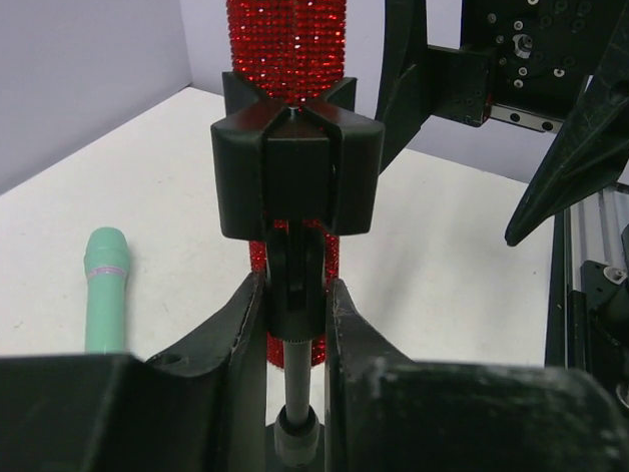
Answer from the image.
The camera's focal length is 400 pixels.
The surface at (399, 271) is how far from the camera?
0.473 m
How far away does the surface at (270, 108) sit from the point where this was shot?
0.105 m
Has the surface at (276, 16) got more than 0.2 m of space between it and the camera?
no
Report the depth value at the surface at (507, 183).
0.613 m
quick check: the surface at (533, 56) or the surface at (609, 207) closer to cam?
the surface at (533, 56)
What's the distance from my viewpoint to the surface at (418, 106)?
0.265 m
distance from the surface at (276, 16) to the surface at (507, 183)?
0.590 m
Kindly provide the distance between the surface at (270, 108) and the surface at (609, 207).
0.656 m
